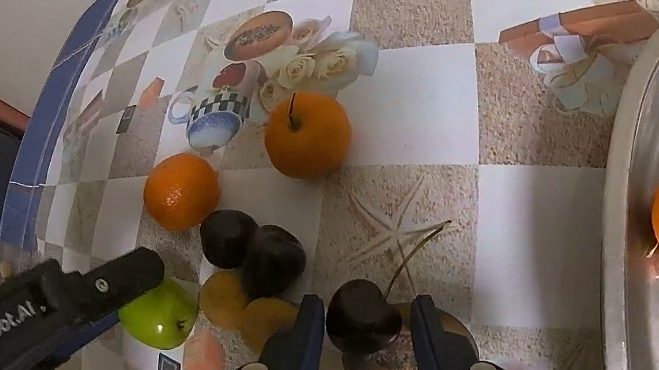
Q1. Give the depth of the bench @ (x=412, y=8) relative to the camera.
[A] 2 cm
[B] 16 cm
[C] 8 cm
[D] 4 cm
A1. B

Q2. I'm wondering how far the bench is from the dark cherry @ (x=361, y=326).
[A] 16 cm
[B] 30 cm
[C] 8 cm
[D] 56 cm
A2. A

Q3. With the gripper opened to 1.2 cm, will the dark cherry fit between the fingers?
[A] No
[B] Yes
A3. A

